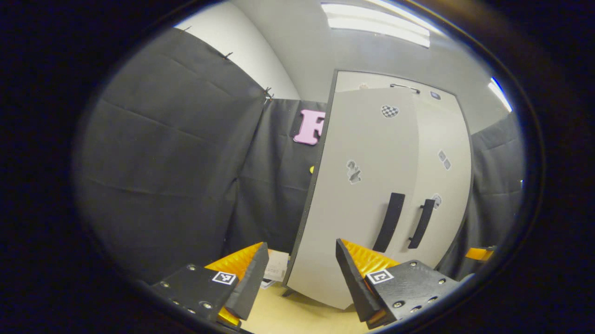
> Depth ordering question: the point at [181, 166] in front of the point at [248, 208] relative to the camera? (Y/N)
Y
> Tell me how far into the scene the shoe cabinet at [390, 185] sits, measured from the camera. No need to be exact.
0.37 metres
> Which one's further back, the point at [339, 109] or the white paper at [274, 268]?
the white paper at [274, 268]
> Which is nearer to the camera, would you say: the point at [185, 229] or the point at [207, 235]?
the point at [185, 229]
> depth from camera for the point at [212, 240]
No need to be exact.
0.82 metres
> From the shoe cabinet at [390, 185], how far is the point at [212, 240]? No need to be exact.
1.12 metres
> Work out how far the point at [405, 115] is from the camera's viewpoint. No need to be exact.
0.35 metres
